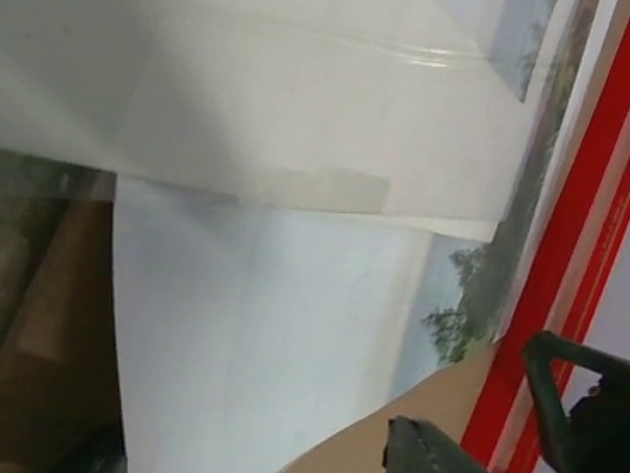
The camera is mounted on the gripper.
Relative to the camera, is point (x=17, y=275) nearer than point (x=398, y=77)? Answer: Yes
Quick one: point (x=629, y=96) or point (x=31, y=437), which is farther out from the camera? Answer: Out of point (x=31, y=437) and point (x=629, y=96), the one further from the camera is point (x=629, y=96).
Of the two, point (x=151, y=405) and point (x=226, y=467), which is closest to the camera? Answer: In the comparison between point (x=151, y=405) and point (x=226, y=467), the closer to the camera is point (x=151, y=405).
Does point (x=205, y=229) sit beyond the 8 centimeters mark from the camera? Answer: Yes
